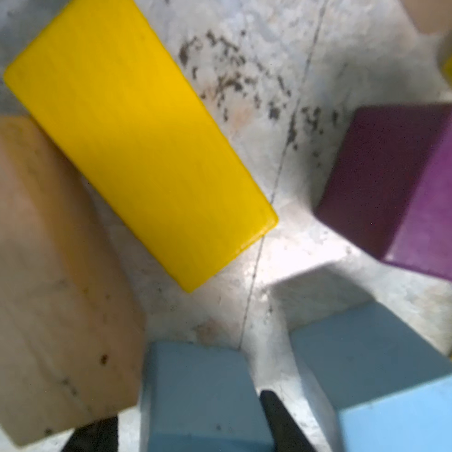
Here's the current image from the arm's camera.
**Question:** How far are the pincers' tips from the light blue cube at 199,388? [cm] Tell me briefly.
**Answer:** The distance separating the light blue cube at 199,388 from the fingertips is 1.7 centimetres.

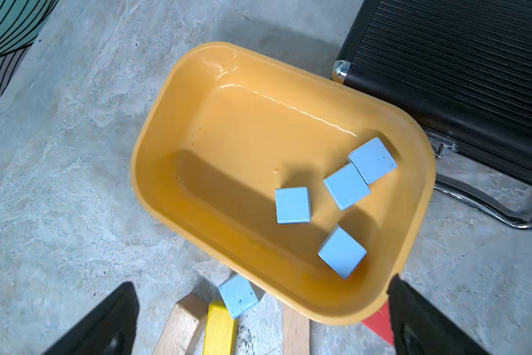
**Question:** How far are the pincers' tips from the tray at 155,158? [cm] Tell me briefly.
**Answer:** The distance separating the tray at 155,158 from the fingertips is 21.2 centimetres.

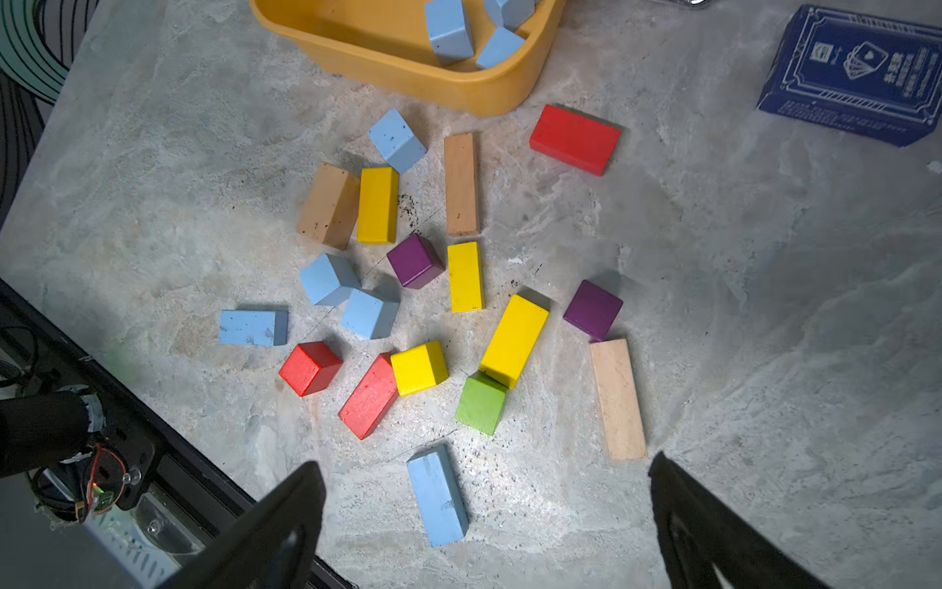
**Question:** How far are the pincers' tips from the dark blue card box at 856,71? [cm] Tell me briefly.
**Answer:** The distance separating the dark blue card box at 856,71 from the fingertips is 31.5 centimetres.

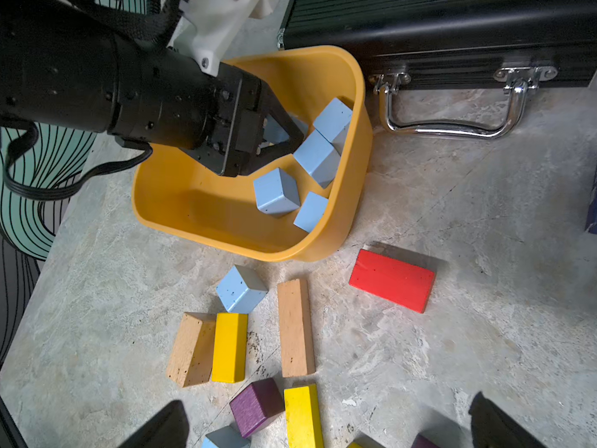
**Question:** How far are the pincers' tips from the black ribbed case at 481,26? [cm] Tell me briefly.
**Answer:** The distance separating the black ribbed case at 481,26 from the fingertips is 22.7 centimetres.

